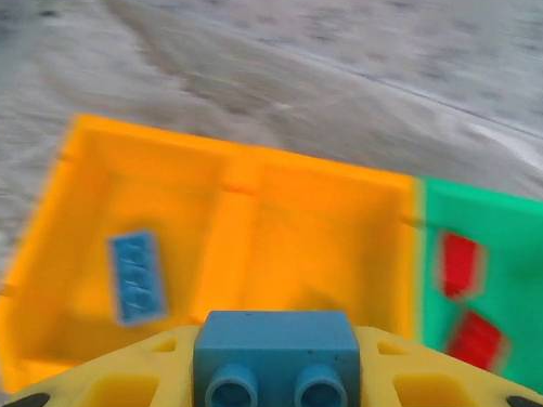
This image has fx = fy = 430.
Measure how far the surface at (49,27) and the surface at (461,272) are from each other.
Approximately 17.3 in.
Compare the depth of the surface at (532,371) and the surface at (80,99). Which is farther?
The surface at (80,99).
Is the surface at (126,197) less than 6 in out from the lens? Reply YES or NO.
NO.
